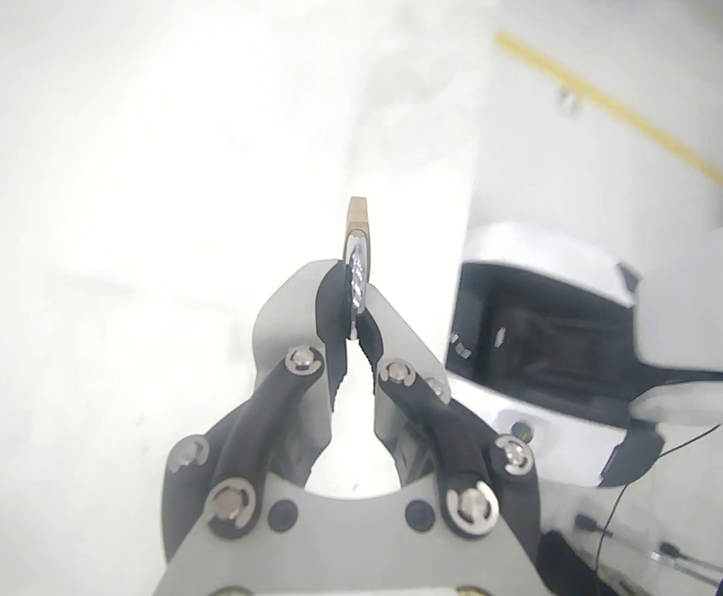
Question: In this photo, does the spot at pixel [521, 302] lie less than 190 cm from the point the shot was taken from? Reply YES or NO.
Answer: YES

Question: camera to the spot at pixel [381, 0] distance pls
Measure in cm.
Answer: 40.2

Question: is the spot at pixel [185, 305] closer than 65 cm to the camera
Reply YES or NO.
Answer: YES

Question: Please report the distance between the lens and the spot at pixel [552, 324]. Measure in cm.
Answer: 75.8

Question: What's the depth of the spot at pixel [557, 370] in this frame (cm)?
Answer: 70.0

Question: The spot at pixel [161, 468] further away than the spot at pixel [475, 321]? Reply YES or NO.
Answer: NO

